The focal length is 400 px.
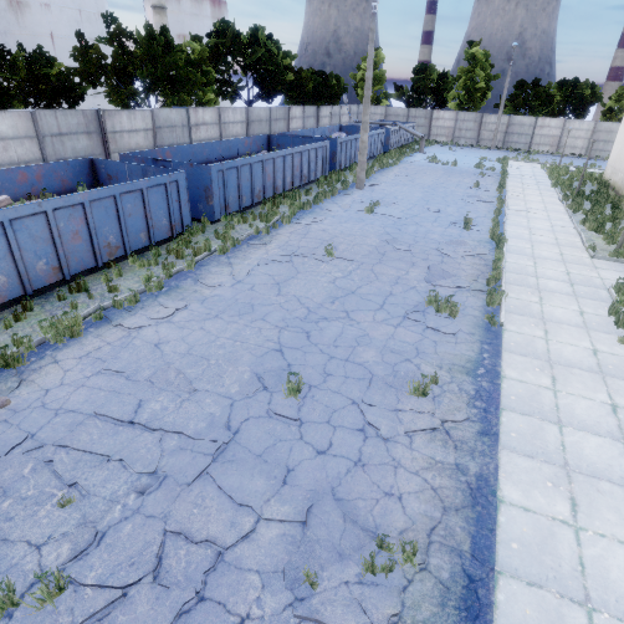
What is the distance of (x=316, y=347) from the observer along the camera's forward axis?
8.74m

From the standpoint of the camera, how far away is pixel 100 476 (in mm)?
5832

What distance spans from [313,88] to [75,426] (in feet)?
126

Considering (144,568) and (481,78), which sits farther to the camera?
(481,78)

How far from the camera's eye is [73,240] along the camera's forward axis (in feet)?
35.3

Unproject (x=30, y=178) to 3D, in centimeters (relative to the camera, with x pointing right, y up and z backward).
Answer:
(-921, 444, -1349)

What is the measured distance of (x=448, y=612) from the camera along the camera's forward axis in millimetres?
4385

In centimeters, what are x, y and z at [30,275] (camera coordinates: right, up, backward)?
(-674, 92, -1000)

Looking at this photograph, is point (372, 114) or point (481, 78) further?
point (372, 114)

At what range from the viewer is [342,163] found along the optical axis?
26.9m

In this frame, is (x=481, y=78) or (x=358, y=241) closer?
(x=358, y=241)

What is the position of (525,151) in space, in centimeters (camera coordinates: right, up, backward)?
(2450, 1852, -4321)

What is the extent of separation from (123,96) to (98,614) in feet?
84.2

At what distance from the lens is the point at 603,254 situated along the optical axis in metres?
14.5

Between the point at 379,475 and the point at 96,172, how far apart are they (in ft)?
50.1

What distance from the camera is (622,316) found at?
1004 centimetres

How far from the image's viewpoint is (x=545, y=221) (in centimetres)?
1811

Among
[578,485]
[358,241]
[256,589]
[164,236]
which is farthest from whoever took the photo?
[358,241]

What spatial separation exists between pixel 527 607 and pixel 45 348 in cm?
918

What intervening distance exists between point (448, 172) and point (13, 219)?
2763 cm

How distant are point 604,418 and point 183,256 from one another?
1153cm

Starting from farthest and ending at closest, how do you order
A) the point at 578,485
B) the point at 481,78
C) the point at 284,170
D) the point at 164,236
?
1. the point at 481,78
2. the point at 284,170
3. the point at 164,236
4. the point at 578,485

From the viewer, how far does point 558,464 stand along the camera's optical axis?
6101 mm
